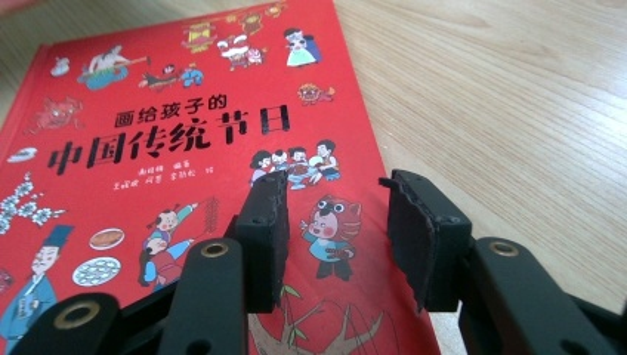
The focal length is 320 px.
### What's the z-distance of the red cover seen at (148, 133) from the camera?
Roughly 5.7 inches from the viewpoint.

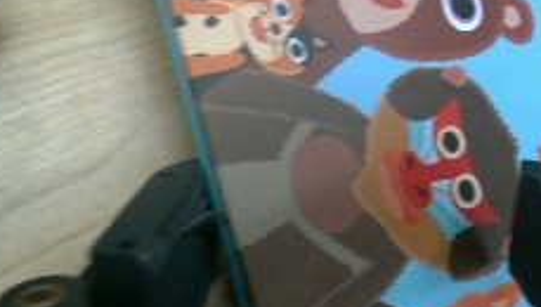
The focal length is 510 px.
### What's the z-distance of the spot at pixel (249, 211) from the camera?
Roughly 3.5 inches from the viewpoint.

